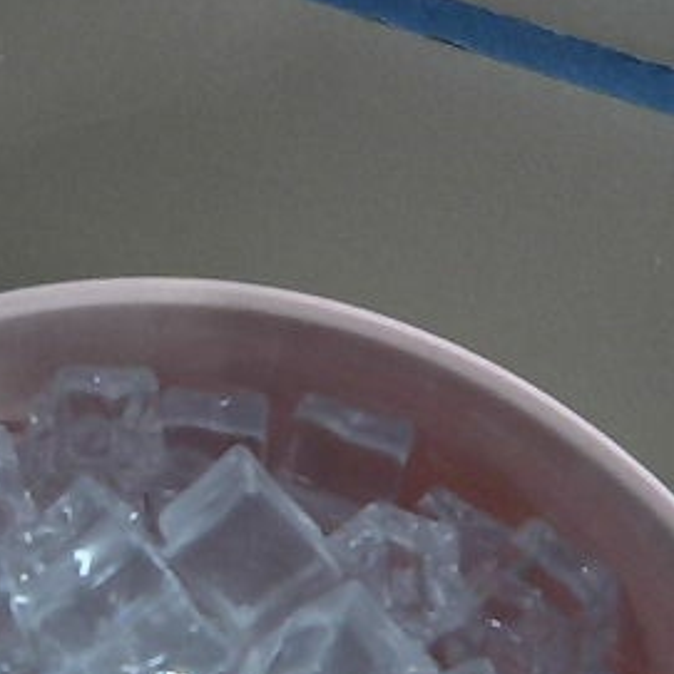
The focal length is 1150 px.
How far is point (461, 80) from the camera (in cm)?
25.6
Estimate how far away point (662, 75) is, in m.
0.255
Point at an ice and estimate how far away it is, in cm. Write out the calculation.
Location: (244, 545)
Edge pixels: (192, 485), (291, 604)
Size in the image = √((291 − 192)² + (604 − 485)²) = 155 px
Physical size ≈ 2.5 cm
Depth = focal length × physical size / size in the image = 1150 × 2.5 / 155 = 18.5 cm
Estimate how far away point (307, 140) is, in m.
0.256
